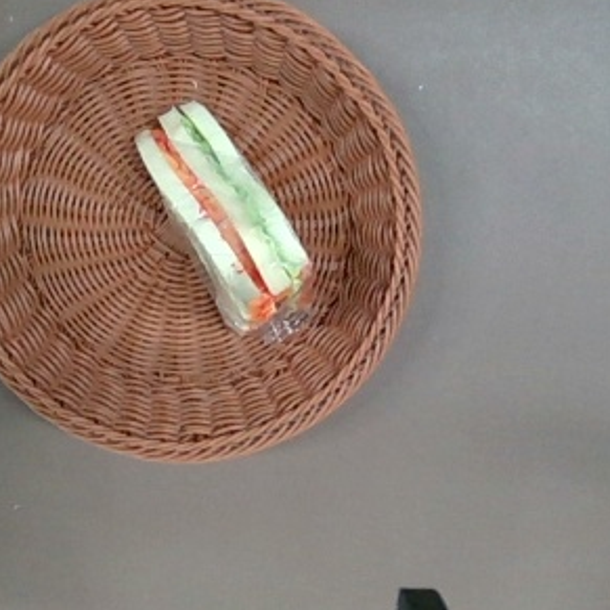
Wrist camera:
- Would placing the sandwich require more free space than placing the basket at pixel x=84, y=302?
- no
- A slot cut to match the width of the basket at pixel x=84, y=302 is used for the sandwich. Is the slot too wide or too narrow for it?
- too wide
